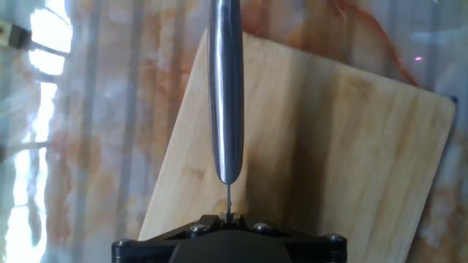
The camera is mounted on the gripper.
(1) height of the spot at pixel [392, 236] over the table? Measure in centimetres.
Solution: 1.6
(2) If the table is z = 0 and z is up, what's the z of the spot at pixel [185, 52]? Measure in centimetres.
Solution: 0.0
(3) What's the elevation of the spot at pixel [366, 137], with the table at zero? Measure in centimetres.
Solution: 1.7
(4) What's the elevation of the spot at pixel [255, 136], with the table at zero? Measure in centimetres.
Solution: 1.7
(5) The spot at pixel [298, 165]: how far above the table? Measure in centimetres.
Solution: 1.6
